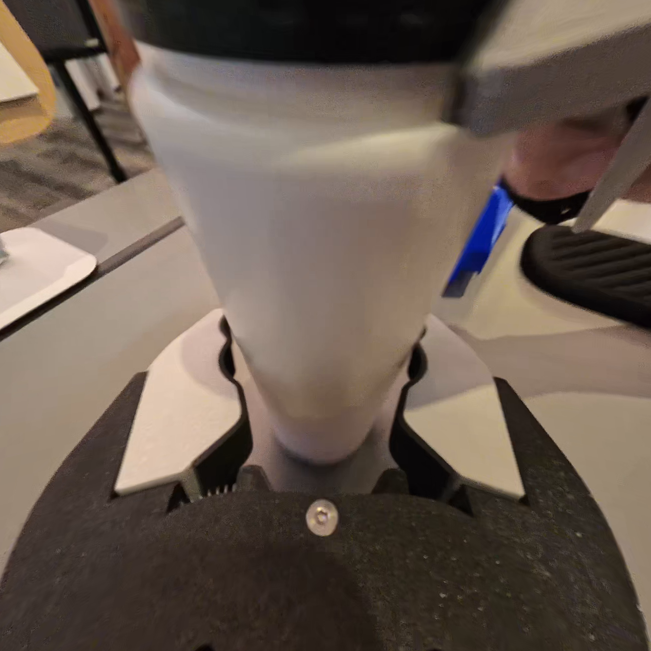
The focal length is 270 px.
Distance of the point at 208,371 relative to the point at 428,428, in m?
0.067 m.
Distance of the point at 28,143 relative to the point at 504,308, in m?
4.035 m.
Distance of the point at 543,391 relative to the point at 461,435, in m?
0.196 m.
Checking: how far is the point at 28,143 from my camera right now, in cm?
251.7 cm.
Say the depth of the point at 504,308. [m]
0.265 m.
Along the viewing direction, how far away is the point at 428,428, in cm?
7.1 cm.
